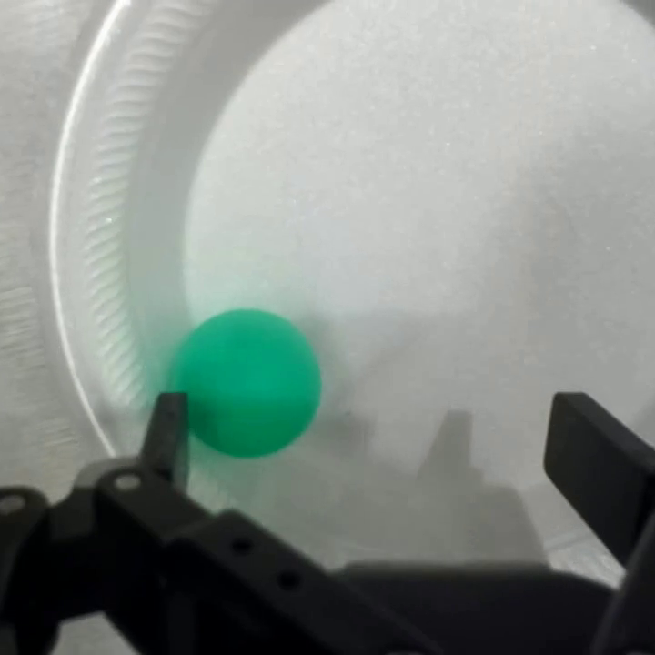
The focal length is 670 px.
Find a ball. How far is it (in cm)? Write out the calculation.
Position in the image: (247, 383)
Edge pixels: (215, 316), (278, 450)
Span in pixels = √((278 - 215)² + (450 - 316)²) = 148 px
Actual span ≈ 4.0 cm
Distance = focal length × actual span / span in pixels = 670 × 4.0 / 148 = 18.1 cm
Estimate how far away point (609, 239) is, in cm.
19.1
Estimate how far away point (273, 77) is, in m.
0.18
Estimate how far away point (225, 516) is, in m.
0.10
